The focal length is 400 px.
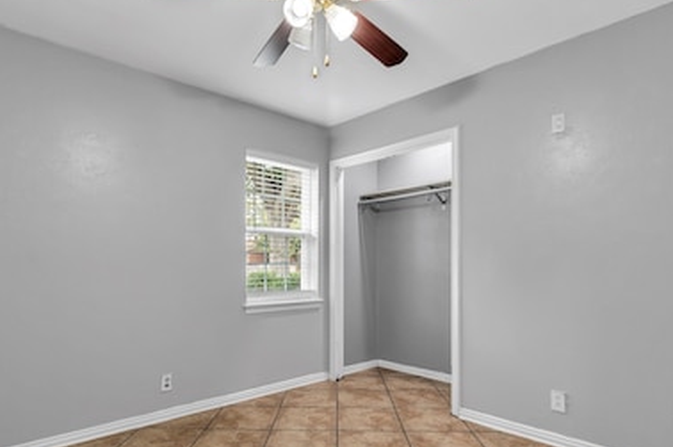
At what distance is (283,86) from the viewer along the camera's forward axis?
3.27 m

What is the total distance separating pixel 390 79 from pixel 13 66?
2.41 meters

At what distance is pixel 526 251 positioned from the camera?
8.95 feet

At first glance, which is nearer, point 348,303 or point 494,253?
point 494,253

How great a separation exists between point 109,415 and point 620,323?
10.6ft

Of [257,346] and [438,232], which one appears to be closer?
[257,346]

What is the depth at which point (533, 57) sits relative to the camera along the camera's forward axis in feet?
9.39

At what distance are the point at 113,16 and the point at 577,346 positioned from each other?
131 inches

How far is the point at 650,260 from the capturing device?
224 centimetres

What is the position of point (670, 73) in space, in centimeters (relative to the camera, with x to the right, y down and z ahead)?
(175, -75, 232)

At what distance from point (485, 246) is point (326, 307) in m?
1.65

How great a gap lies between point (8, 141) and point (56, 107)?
0.36 metres

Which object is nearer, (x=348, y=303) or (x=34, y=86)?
(x=34, y=86)

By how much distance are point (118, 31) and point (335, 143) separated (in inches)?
81.2

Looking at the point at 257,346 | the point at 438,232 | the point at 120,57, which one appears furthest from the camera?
the point at 438,232

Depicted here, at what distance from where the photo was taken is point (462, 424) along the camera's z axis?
108 inches

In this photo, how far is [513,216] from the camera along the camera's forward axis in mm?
2819

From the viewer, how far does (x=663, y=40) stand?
237 centimetres

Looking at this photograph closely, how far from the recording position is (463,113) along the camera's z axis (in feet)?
10.4

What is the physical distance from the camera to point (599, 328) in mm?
2360

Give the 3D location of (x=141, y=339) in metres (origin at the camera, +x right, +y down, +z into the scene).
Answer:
(-1.39, 0.84, 2.72)

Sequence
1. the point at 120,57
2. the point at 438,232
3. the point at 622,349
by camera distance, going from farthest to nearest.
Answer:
the point at 438,232, the point at 120,57, the point at 622,349

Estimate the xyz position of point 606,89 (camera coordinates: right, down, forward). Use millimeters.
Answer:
(1559, -736, 2535)
